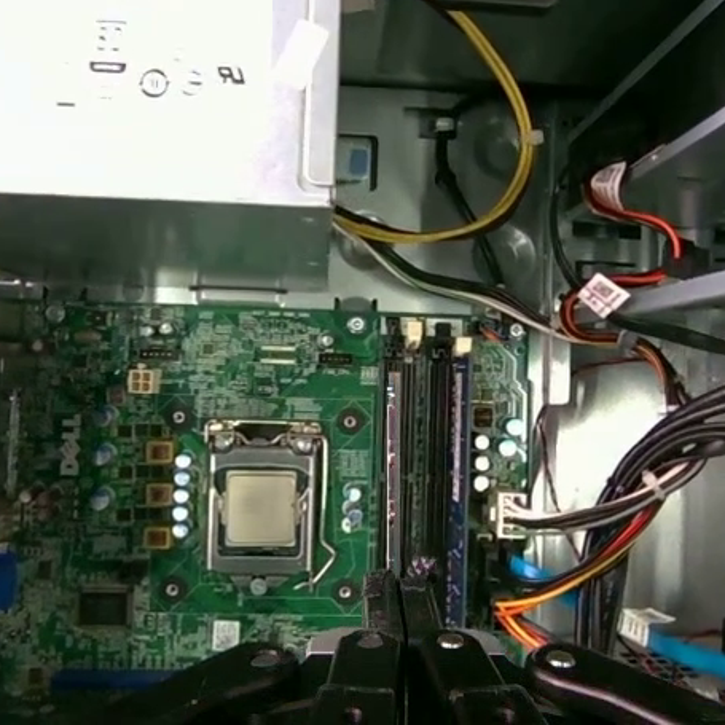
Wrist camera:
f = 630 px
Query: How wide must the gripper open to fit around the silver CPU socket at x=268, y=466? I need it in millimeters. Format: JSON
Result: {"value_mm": 49}
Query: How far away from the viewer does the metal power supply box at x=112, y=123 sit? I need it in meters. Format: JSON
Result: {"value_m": 0.140}
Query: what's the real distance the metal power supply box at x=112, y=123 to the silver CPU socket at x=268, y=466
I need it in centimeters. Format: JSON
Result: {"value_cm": 16.8}
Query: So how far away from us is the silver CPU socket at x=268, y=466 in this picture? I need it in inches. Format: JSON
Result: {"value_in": 10.8}
